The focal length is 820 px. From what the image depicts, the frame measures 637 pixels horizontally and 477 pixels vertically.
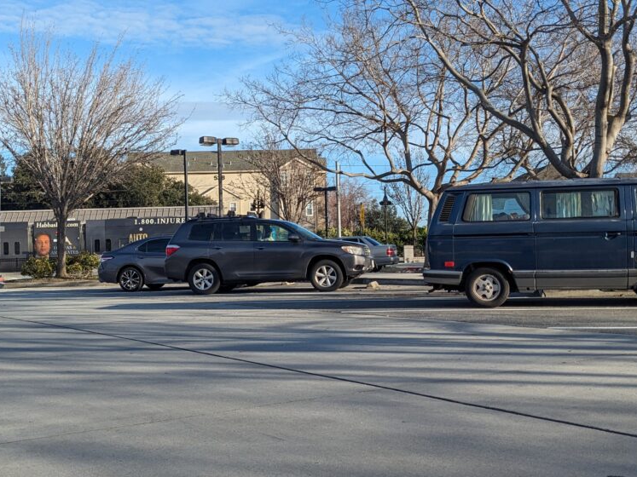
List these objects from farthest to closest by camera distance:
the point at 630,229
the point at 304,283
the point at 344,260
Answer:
1. the point at 304,283
2. the point at 344,260
3. the point at 630,229

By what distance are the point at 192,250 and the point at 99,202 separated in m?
57.2

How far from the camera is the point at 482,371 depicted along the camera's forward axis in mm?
8156

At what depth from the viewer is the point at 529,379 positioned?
7.69 meters

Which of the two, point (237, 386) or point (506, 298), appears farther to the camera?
point (506, 298)

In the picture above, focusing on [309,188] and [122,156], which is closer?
[122,156]

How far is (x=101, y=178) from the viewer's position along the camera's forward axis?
30.2m

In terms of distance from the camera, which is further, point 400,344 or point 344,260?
point 344,260

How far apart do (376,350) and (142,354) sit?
281 centimetres

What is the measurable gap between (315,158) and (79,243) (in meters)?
20.7

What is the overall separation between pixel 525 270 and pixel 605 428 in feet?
26.6

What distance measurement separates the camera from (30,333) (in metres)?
12.3

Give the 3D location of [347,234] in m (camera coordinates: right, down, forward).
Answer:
(1.93, -0.26, 54.61)

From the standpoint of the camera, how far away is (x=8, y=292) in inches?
971

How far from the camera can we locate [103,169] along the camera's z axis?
2984 cm

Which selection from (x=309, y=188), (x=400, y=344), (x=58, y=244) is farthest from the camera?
(x=309, y=188)

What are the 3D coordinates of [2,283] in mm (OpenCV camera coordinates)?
(-11480, 1628, 29602)

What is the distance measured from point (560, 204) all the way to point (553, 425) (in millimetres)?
8395

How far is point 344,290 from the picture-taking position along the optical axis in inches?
761

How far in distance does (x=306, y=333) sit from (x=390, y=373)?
3477 mm

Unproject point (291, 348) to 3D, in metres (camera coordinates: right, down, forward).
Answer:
(-0.34, 1.37, 10.11)

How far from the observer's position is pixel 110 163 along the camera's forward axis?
1174 inches

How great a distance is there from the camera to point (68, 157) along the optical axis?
96.0 feet
